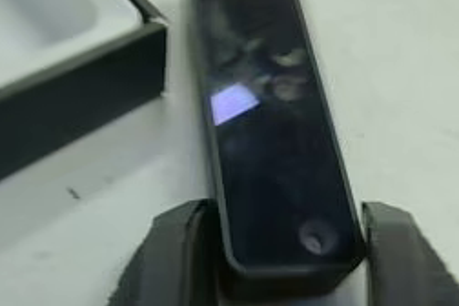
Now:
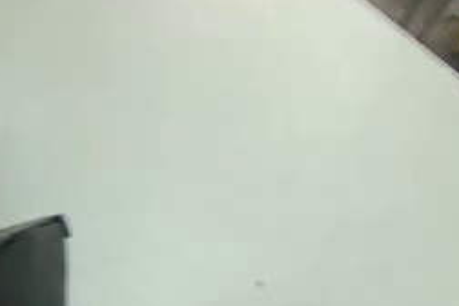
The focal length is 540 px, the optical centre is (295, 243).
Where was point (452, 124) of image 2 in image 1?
out of view
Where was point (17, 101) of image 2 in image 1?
out of view
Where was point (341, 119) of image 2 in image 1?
out of view
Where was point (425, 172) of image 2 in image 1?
out of view
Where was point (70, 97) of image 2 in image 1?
out of view
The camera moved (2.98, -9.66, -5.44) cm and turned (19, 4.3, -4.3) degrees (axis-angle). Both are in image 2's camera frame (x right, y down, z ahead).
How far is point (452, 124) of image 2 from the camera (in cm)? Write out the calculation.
Same point in image 1: out of view, so can't triangulate
Depth by eye ≈ 53.3 cm
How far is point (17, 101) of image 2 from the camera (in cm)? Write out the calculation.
Same point in image 1: out of view, so can't triangulate
Depth by eye ≈ 33.4 cm
